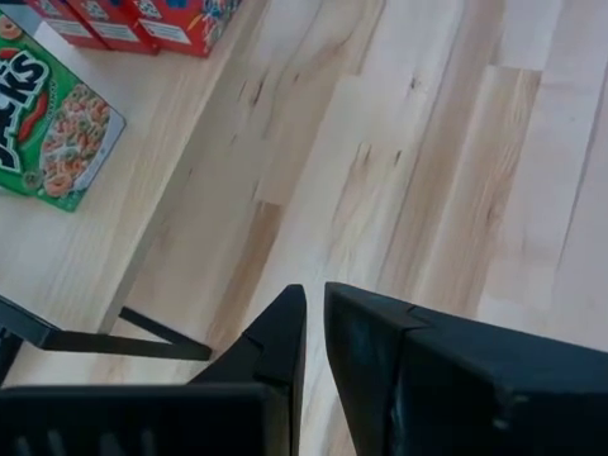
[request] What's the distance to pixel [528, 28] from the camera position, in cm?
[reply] 38.3 cm.
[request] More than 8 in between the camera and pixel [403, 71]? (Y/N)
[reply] Y.
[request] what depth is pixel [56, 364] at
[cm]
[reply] 39.3 cm.
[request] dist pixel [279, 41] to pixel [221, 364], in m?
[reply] 0.459 m.
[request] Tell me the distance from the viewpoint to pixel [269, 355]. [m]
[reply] 0.064 m.
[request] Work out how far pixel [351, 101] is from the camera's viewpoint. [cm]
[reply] 40.7 cm.
